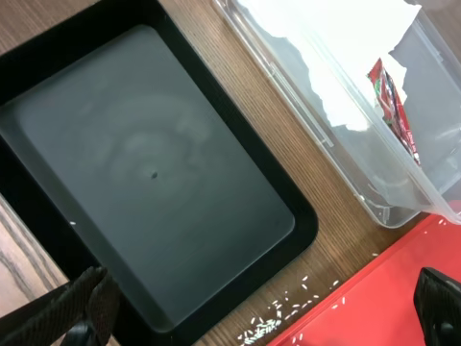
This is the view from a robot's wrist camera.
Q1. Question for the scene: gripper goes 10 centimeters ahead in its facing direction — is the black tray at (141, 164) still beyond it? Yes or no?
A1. Yes

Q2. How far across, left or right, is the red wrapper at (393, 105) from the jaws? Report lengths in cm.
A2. Close to 11.2 centimeters right.

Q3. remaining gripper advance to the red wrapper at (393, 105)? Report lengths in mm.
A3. About 202 millimeters, forward only.

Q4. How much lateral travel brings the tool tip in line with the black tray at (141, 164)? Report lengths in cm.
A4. Should be 11.6 centimeters left.

